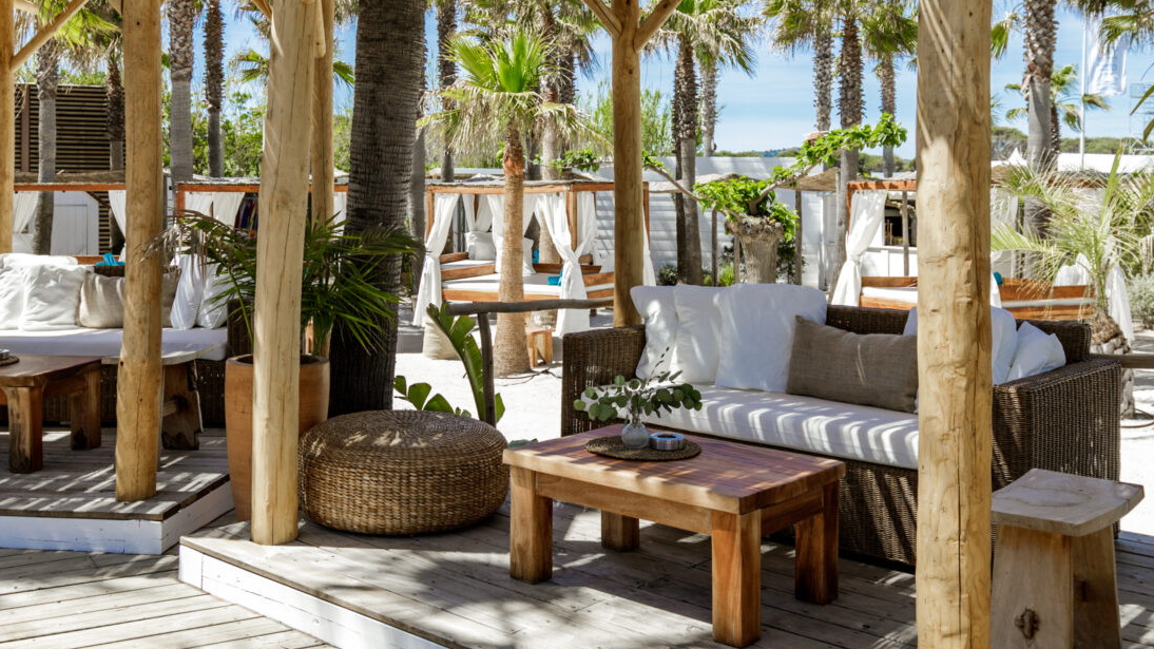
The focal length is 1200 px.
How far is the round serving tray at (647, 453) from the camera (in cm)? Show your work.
Edge pixels: (588, 449), (700, 447)
Real size: about 38.8 cm
Size in pixels = sqrt((700 - 588)^2 + (449 - 447)^2) = 112 px
Depth = focal length * real size / size in pixels = 1200 * 38.8 / 112 = 415.7 cm
